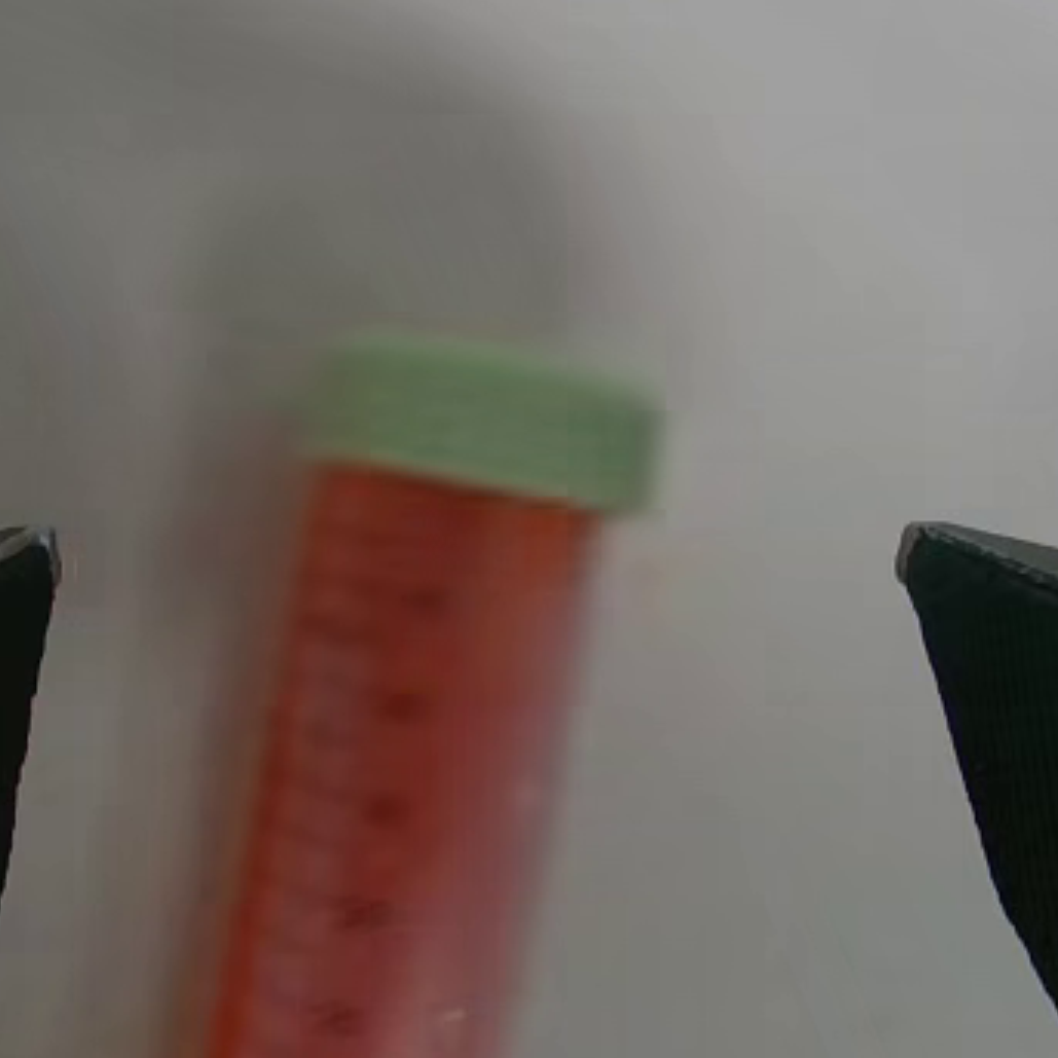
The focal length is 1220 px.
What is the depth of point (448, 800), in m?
0.12
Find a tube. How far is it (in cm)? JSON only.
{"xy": [387, 862], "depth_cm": 11.5}
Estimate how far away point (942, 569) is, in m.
0.09
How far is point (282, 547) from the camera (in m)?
0.13
